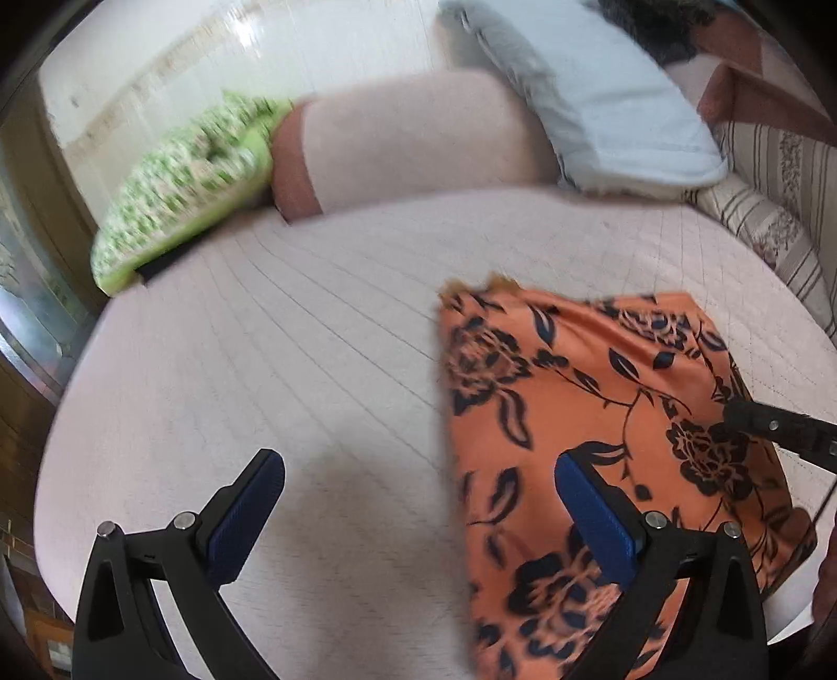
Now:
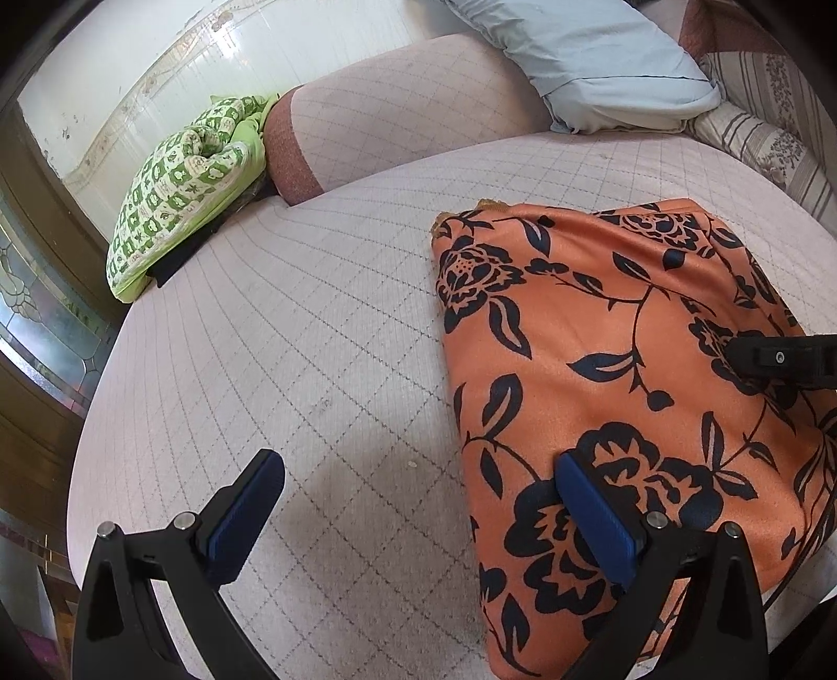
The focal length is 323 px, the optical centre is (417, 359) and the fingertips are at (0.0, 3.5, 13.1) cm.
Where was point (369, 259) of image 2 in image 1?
[370, 308]
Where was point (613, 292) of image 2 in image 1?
[608, 393]
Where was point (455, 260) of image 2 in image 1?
[467, 341]
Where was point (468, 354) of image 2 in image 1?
[476, 443]
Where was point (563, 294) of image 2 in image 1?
[564, 391]
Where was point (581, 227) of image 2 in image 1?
[585, 320]
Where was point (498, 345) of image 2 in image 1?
[504, 438]
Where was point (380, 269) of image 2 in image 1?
[381, 321]
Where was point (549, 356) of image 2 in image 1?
[549, 450]
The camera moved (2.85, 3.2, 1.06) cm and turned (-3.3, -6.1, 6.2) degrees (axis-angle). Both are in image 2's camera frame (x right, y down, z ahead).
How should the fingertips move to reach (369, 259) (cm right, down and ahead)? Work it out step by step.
Match in image 1: (370, 308)
Lens distortion: too large to triangulate
Depth ≈ 30.0 cm
Right of the camera ≈ -4.7 cm
Down from the camera ≈ -9.7 cm
Offset = (right, down, depth) - fingertips = (-4.7, -9.7, 30.0) - (0.0, 3.5, 13.1) = (-4.7, -13.2, 16.9) cm
If I closed now, would that point be between the fingertips? no
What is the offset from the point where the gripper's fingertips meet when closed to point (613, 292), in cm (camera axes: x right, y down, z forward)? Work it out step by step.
Match in image 1: (608, 393)
Lens distortion: too large to triangulate
Depth ≈ 13.8 cm
Right of the camera ≈ 9.9 cm
Down from the camera ≈ -3.4 cm
Offset = (right, down, depth) - fingertips = (9.9, -3.4, 13.8) - (0.0, 3.5, 13.1) = (9.9, -6.9, 0.7) cm
If I closed now, would that point be between the fingertips? no
